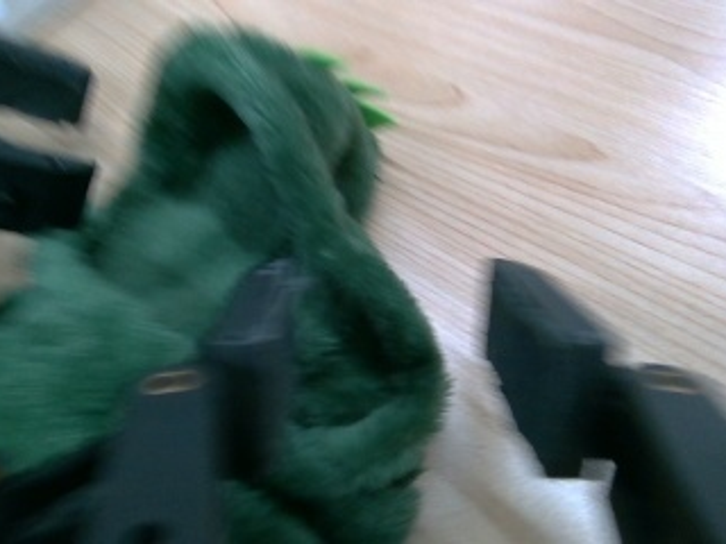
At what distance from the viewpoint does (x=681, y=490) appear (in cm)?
5.1

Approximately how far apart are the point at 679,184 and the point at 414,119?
86 millimetres

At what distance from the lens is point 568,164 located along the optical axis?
15.9cm

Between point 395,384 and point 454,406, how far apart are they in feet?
0.124

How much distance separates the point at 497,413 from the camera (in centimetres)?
12.6

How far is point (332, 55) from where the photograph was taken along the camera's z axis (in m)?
0.195

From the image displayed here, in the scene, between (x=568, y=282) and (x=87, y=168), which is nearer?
(x=87, y=168)

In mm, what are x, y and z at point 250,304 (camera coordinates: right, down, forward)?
(-18, 5, 77)

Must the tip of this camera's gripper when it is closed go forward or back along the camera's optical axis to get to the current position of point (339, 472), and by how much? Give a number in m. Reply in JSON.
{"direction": "back", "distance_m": 0.022}

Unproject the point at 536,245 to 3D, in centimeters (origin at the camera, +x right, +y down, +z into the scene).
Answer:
(5.1, -0.8, 14.7)

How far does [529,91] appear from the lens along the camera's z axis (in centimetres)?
17.4

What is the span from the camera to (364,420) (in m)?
0.096

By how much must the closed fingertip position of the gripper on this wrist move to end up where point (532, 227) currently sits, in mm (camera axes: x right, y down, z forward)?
(45, -20, 37)

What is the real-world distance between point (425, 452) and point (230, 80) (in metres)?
0.097

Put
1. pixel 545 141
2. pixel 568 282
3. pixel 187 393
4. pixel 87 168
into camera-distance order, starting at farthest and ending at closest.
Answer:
pixel 545 141
pixel 568 282
pixel 87 168
pixel 187 393

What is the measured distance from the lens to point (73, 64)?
0.165 meters

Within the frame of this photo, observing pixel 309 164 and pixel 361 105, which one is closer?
pixel 309 164

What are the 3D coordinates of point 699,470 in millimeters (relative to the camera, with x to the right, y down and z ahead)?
(35, 21, 53)

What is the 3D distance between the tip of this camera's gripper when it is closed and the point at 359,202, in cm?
5.1

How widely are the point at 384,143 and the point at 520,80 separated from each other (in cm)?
5.5

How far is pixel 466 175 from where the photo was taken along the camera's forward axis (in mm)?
161

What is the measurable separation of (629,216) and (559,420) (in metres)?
0.100

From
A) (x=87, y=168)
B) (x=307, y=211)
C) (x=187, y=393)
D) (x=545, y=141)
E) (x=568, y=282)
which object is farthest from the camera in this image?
(x=545, y=141)

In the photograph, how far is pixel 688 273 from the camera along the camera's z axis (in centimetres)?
13.7

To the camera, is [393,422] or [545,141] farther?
[545,141]

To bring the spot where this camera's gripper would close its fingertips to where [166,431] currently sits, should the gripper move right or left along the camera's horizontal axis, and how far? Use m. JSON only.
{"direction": "left", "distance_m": 0.029}

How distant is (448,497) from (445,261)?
0.211 ft
